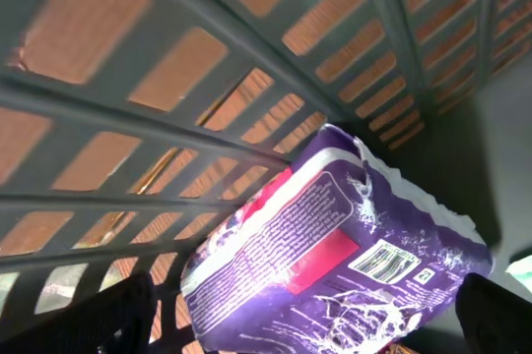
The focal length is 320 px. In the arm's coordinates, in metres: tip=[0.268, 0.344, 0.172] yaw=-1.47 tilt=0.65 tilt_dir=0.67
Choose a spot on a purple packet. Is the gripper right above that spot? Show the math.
Purple packet: at (322, 256)
Spot straight below the gripper: (341, 265)
Gap right in the picture ≈ -0.008 m
Gap up in the picture ≈ 0.003 m
Picture right, in the arm's axes = (cos(yaw), sin(yaw)) = (cos(-1.47), sin(-1.47)) = (0.101, -0.995)
Picture up, in the arm's axes = (-sin(yaw), cos(yaw)) = (0.995, 0.101)
Move = gap right · picture right + gap up · picture up = -0.008 · (0.101, -0.995) + 0.003 · (0.995, 0.101) = (0.002, 0.008) m
New position = tip + move = (0.268, 0.344) + (0.002, 0.008) = (0.270, 0.352) m
Length of the move = √(0.002² + 0.008²) = 0.008 m
Lined up (within 0.02 m)? 0.008 < 0.02, so yes
